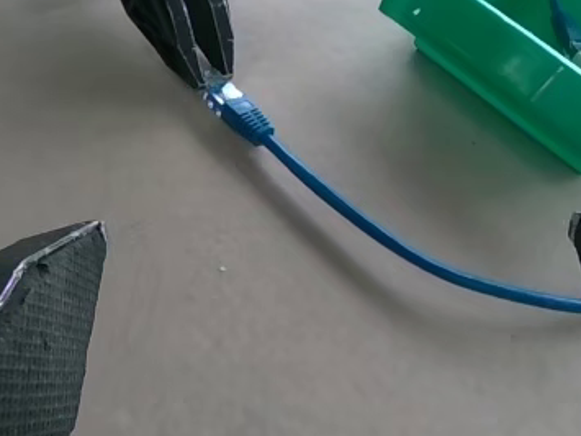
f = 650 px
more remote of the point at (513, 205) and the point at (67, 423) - The point at (513, 205)
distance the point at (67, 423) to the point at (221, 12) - 196 mm
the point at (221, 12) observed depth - 250 mm
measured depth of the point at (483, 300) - 222 mm
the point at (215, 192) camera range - 225 mm
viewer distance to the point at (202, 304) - 200 mm
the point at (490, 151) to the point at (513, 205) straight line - 27 mm
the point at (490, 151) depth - 266 mm
